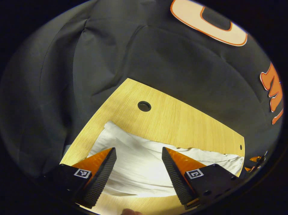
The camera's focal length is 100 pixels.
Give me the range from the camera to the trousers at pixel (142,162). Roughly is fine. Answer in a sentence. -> From where the picture was taken, the trousers at pixel (142,162) is about 23 centimetres away.
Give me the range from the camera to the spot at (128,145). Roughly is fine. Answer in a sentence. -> From where the picture was taken, the spot at (128,145) is about 25 centimetres away.
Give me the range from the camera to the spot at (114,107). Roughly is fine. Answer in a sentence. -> From where the picture was taken, the spot at (114,107) is about 34 centimetres away.
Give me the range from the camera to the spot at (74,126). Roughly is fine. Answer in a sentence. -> From where the picture was taken, the spot at (74,126) is about 51 centimetres away.
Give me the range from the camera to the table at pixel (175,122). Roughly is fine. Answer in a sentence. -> From where the picture was taken, the table at pixel (175,122) is about 37 centimetres away.
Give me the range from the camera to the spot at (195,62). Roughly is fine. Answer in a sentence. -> From where the picture was taken, the spot at (195,62) is about 28 centimetres away.
